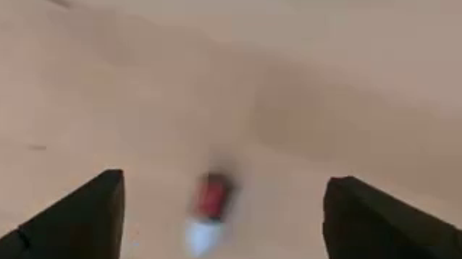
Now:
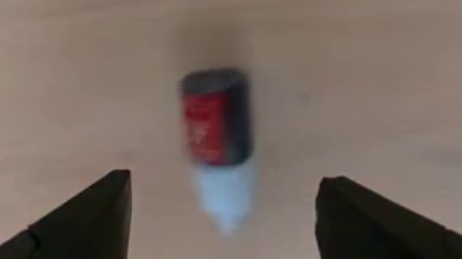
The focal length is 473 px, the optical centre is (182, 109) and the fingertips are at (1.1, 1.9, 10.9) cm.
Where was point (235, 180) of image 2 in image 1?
[211, 230]
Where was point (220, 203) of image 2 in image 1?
[197, 241]
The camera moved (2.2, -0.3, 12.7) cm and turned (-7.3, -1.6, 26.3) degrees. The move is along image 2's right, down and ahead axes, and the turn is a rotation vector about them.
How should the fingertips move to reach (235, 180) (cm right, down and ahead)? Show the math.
Same point in image 1: (211, 230)
Lens distortion: small
Without the rotation = (211, 230) rotated by (7.3, 1.6, -26.3) degrees = (259, 142)
Shift in y = 142 − 180 = -38 px
Pixels from centre = 142 − 109 = 33 px
Depth = (focal length × move down − pixels from centre × move ahead) / shift = (473 × (-0.3) − 33 × 12.7) / (-38) = (-141.9 − 419.1) / (-38) = -561 / (-38) = 14.8 cm
Right of the camera = (x − centre x) × depth / focal length = (235 − 182) × 14.8 / 473 = 1.7 cm
Down from the camera = (y − centre y) × depth / focal length = (180 − 109) × 14.8 / 473 = 2.2 cm
From the fingertips = (right, down, depth) − fingertips = (1.7, 2.2, 14.8) − (1.1, 1.9, 10.9) = (0.6, 0.3, 3.9) cm
Between the fingers? no
